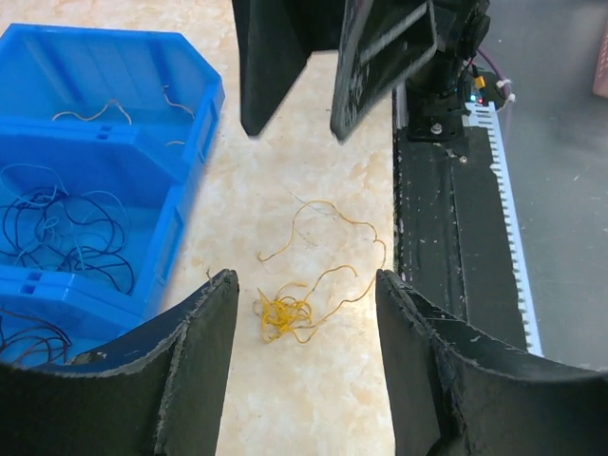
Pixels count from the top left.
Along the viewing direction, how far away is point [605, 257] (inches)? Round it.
17
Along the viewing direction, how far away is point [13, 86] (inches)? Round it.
18
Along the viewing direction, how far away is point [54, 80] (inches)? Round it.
20
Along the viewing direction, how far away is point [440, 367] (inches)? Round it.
3
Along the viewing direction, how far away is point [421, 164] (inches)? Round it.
19
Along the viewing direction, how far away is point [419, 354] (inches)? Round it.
3
